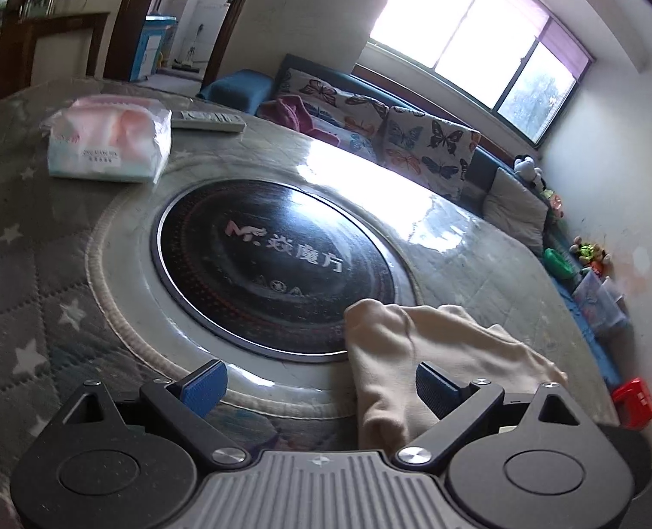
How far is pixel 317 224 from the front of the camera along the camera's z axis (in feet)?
1.093

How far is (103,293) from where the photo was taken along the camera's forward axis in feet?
0.551

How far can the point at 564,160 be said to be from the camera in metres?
2.254

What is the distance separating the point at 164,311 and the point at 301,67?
5.899ft

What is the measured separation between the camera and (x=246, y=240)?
0.269m

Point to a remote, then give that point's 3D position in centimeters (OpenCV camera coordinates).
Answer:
(208,120), at (-16.2, -20.4, 39.3)

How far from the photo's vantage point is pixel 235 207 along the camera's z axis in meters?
0.296

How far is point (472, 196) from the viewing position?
6.537 feet

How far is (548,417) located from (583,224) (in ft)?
9.152

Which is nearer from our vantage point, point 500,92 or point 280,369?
point 280,369

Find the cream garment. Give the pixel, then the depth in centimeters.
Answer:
(428, 350), 23.2 centimeters

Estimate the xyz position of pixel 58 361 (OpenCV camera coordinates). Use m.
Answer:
(-0.147, 0.050, 0.122)

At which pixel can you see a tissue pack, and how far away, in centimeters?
(105, 143), 21.3 centimeters

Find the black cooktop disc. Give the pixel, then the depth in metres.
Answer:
(273, 264), 0.261 metres

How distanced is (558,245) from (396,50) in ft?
6.638

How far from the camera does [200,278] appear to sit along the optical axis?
0.712 feet

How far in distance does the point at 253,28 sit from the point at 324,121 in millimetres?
796

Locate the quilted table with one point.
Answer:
(41, 294)

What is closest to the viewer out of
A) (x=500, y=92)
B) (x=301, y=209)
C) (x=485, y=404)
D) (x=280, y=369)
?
(x=485, y=404)

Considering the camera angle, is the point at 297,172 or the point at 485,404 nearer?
the point at 485,404

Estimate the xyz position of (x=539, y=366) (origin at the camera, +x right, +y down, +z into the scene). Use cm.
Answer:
(23.1, 10.5, 27.4)

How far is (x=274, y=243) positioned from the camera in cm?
28.3
